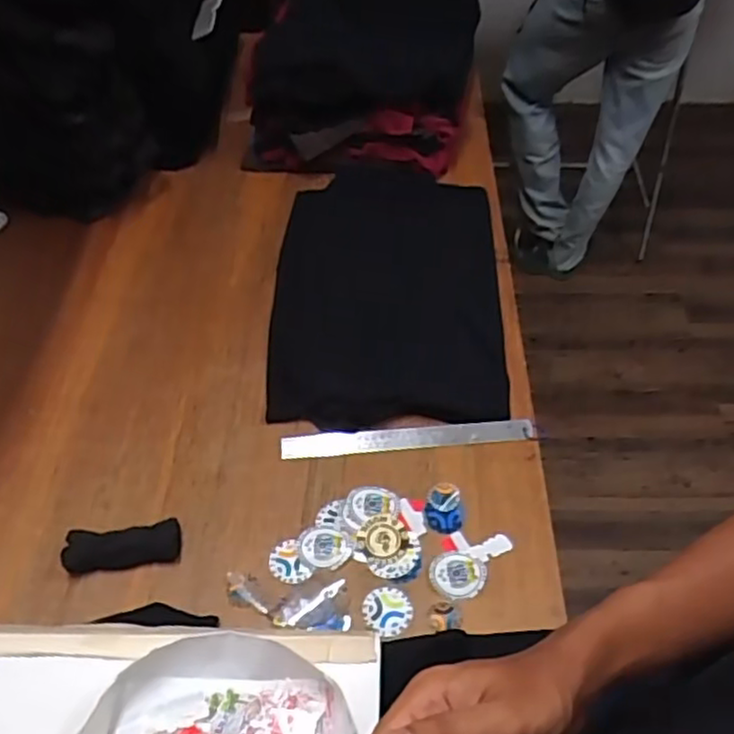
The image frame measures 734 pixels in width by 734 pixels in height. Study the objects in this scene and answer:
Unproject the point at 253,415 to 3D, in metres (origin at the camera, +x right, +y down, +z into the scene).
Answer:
(-0.148, 0.067, 0.915)

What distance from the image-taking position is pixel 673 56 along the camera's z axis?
1.803 metres

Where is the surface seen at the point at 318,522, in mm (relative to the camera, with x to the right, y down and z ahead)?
(-57, 189, 815)

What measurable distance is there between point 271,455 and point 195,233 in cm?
48.9

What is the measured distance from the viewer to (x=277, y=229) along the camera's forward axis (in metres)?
1.218

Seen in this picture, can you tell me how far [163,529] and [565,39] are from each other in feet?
5.238

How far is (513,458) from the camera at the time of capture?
0.874m

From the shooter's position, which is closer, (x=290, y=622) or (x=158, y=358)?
(x=290, y=622)

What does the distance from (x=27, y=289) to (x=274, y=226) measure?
0.405 m

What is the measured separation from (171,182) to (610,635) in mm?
1111

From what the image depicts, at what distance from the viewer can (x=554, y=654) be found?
1.180ft

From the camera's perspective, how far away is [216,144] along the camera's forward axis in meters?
1.280

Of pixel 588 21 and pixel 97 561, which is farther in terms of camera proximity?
pixel 588 21

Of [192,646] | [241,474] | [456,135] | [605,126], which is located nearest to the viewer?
[192,646]

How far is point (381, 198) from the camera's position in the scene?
1201mm

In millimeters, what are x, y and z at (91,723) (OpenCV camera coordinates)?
(-201, 261, 488)

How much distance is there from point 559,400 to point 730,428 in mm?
491

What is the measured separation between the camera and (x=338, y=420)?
898mm

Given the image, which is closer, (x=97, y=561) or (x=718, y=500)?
(x=97, y=561)

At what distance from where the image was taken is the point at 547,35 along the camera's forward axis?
5.936 feet

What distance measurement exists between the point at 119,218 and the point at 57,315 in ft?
0.761

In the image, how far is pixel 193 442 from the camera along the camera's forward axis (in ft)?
2.936

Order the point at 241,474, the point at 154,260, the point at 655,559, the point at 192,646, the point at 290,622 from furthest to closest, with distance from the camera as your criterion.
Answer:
the point at 655,559 → the point at 154,260 → the point at 241,474 → the point at 290,622 → the point at 192,646
